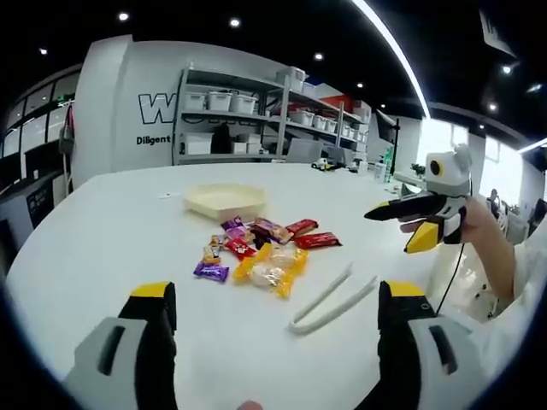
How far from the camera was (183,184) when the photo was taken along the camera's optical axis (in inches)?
23.12

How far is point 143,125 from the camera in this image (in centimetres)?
182.6

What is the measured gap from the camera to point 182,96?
1546mm

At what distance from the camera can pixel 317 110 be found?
3276 mm

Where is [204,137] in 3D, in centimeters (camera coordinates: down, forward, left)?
(-88.6, 208.8, 93.4)

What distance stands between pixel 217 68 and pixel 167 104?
0.934 metres

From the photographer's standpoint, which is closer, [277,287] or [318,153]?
[277,287]

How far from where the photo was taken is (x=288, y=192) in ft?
2.017

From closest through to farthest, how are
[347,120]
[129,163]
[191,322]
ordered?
[191,322]
[129,163]
[347,120]

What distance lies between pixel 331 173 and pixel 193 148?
166.2 centimetres

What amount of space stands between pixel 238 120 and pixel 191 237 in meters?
2.671

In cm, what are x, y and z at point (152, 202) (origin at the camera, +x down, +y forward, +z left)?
(-0.9, 40.5, 33.6)

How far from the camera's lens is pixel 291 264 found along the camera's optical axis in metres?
0.239

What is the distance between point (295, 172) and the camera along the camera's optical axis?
101.0 cm

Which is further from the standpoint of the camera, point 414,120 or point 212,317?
point 414,120

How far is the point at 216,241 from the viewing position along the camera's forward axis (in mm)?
272

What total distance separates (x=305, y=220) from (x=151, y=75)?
2.917 m

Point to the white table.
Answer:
[85,239]

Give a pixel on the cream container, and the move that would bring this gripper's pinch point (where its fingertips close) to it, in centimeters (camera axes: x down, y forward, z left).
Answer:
(226, 201), offset (-6.2, 33.3, 12.7)
